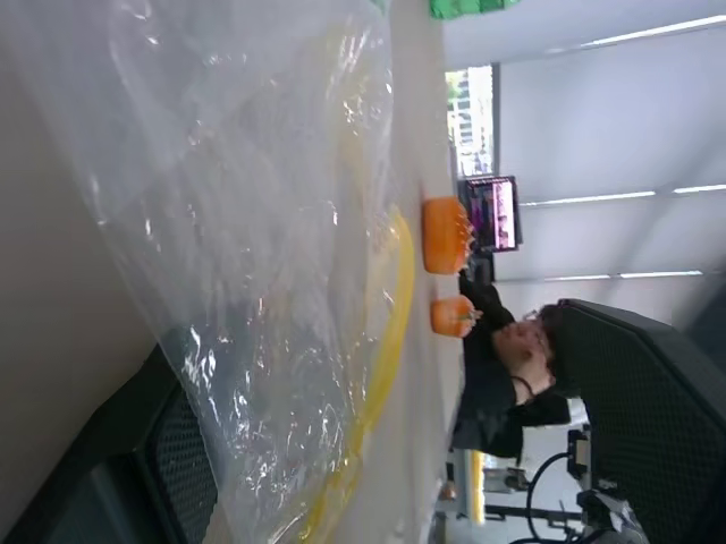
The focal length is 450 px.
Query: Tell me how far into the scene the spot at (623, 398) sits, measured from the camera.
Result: ~75 millimeters
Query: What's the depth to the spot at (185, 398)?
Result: ~70 millimeters
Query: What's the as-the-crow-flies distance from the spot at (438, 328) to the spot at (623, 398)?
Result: ~404 millimeters
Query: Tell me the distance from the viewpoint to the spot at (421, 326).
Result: ~420 millimeters
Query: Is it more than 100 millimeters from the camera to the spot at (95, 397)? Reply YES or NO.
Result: NO
